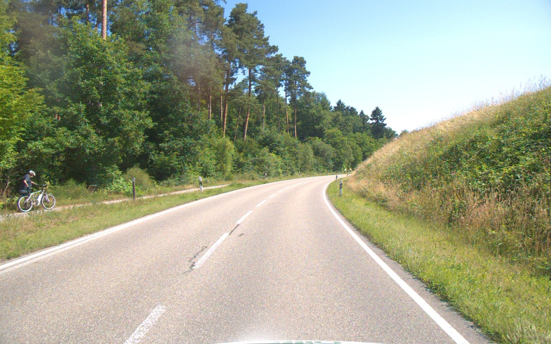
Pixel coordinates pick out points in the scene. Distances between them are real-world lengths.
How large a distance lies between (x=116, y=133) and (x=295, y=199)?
1276 cm

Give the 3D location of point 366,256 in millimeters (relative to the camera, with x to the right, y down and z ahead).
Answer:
(1529, 1481, 8207)

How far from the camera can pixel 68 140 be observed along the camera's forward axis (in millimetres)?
24937

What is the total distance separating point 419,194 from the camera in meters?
15.6

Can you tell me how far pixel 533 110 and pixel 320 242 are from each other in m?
10.6

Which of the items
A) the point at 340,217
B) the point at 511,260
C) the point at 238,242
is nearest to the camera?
the point at 511,260

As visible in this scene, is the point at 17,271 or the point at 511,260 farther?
the point at 511,260

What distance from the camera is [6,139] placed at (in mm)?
19996

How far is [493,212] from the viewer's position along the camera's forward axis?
34.5 ft

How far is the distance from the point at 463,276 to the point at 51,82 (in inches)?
993

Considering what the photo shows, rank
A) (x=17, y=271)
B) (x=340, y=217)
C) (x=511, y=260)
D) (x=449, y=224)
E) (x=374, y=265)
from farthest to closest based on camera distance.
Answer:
(x=340, y=217) → (x=449, y=224) → (x=511, y=260) → (x=374, y=265) → (x=17, y=271)

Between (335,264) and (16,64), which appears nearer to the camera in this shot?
(335,264)

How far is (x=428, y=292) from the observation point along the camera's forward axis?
228 inches

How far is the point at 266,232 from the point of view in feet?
35.6

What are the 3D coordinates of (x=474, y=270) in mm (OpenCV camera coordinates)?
(2713, 1352, 6476)

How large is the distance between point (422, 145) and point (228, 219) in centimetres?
1416

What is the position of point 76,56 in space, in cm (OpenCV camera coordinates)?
(-1196, -632, 2720)

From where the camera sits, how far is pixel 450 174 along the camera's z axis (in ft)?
51.5

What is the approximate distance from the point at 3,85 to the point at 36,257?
1583 centimetres

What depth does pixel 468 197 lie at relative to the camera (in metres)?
12.2

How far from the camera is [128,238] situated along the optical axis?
32.2 feet

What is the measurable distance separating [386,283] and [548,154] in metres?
7.02
